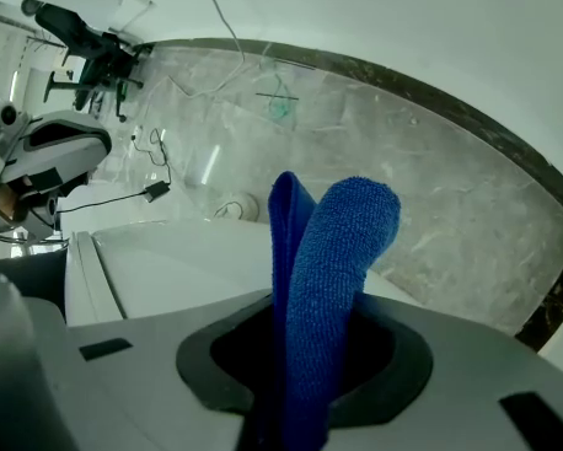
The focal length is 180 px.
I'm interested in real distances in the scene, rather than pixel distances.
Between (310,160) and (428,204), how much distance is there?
0.962 ft

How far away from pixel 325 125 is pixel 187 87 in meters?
0.759

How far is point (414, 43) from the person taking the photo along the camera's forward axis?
0.503ft

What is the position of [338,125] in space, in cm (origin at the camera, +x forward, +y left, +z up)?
(38.5, -13.2, 23.6)

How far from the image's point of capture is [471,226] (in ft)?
0.864

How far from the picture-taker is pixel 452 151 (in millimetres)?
261

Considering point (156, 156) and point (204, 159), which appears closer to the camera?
point (204, 159)

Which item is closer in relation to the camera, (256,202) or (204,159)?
(256,202)

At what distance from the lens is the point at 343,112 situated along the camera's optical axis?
1.222 ft

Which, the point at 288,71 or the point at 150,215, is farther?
the point at 150,215

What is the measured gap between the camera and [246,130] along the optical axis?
538 millimetres

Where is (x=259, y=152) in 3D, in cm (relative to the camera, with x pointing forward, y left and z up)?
(52.0, 6.7, 21.1)

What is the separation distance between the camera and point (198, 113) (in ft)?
2.188

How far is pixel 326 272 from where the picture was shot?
0.074 meters

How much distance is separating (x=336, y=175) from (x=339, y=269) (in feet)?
1.232

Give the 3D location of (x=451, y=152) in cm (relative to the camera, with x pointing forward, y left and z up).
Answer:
(26.3, -34.3, 14.0)

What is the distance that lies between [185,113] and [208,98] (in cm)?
17.7

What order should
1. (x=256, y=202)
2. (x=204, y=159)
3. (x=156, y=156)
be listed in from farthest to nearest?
(x=156, y=156) > (x=204, y=159) > (x=256, y=202)

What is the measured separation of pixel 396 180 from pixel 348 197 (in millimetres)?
337

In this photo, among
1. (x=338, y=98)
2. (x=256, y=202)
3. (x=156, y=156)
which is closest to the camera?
(x=338, y=98)

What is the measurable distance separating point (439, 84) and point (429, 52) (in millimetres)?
60

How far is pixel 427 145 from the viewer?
289 millimetres

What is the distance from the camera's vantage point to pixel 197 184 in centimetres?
70.9
